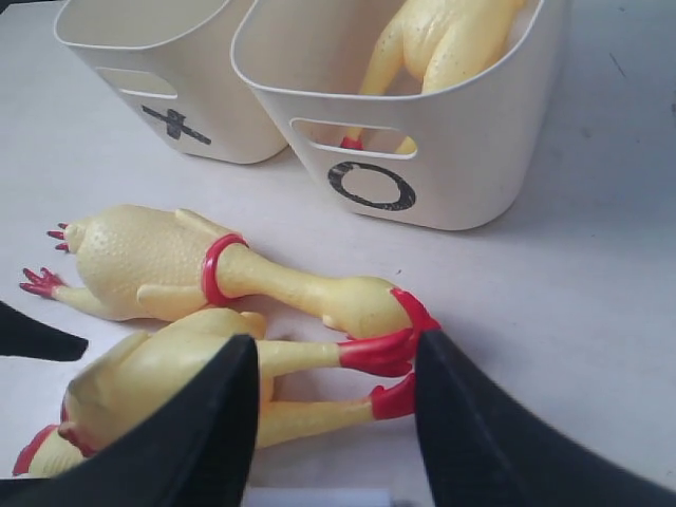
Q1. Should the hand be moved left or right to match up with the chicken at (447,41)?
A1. right

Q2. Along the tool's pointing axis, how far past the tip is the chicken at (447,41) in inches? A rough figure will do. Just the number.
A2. 10

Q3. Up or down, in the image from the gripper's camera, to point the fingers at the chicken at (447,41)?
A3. up

